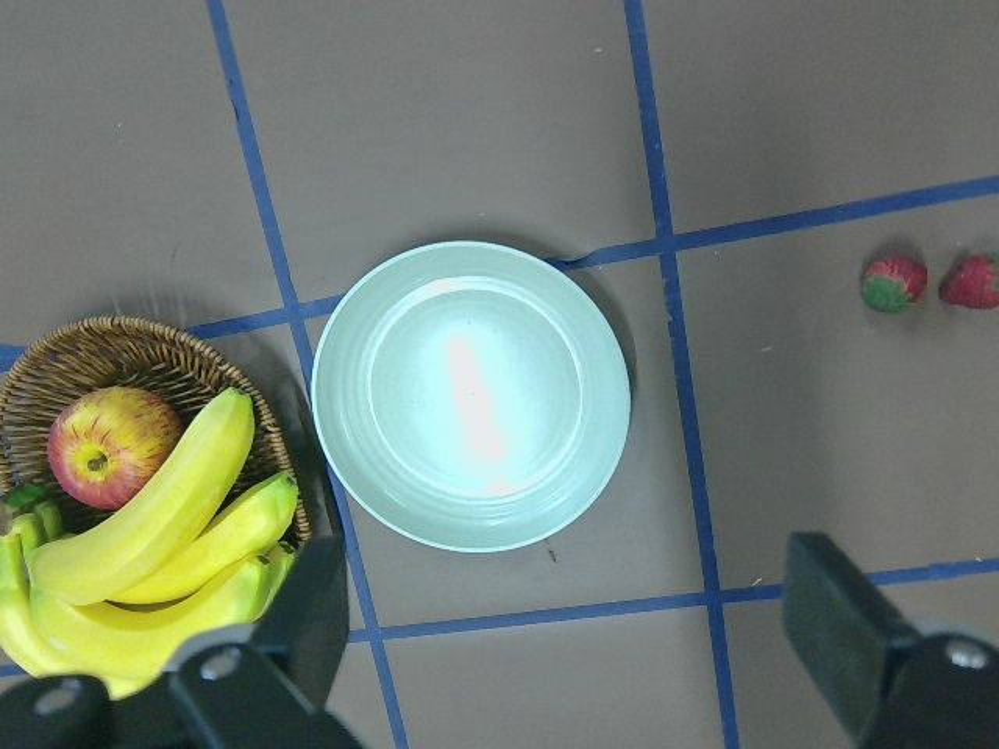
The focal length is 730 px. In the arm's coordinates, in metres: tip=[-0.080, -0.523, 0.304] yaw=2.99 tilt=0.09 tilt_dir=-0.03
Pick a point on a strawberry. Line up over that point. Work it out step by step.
Strawberry: pixel (893, 284)
Going straight down, the gripper lands at: (585, 333)
Offset right in the image ≈ 0.168 m
Offset up in the image ≈ 0.029 m
Image right, in the arm's axes = (cos(yaw), sin(yaw)) = (cos(2.99), sin(2.99)) = (-0.989, 0.151)
Image up, in the arm's axes = (-sin(yaw), cos(yaw)) = (-0.151, -0.989)
Move = offset right * image right + offset up * image up = 0.168 * (-0.989, 0.151) + 0.029 * (-0.151, -0.989) = (-0.171, -0.003) m
Target = tip + move = (-0.080, -0.523) + (-0.171, -0.003) = (-0.251, -0.526) m
Length of the move = sqrt((-0.171)^2 + (-0.003)^2) = 0.171 m
Lined up before the move (within 0.02 m)? 0.171 >= 0.02, so no
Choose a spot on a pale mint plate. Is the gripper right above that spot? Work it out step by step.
Pale mint plate: pixel (473, 397)
Going straight down, the gripper lands at: (585, 333)
Offset right in the image ≈ -0.070 m
Offset up in the image ≈ -0.043 m
Image right, in the arm's axes = (cos(yaw), sin(yaw)) = (cos(2.99), sin(2.99)) = (-0.989, 0.151)
Image up, in the arm's axes = (-sin(yaw), cos(yaw)) = (-0.151, -0.989)
Move = offset right * image right + offset up * image up = -0.070 * (-0.989, 0.151) + (-0.043) * (-0.151, -0.989) = (0.076, 0.032) m
Target = tip + move = (-0.080, -0.523) + (0.076, 0.032) = (-0.004, -0.491) m
Length of the move = sqrt(0.076^2 + 0.032^2) = 0.082 m
Lined up (within 0.02 m)? 0.082 >= 0.02, so no
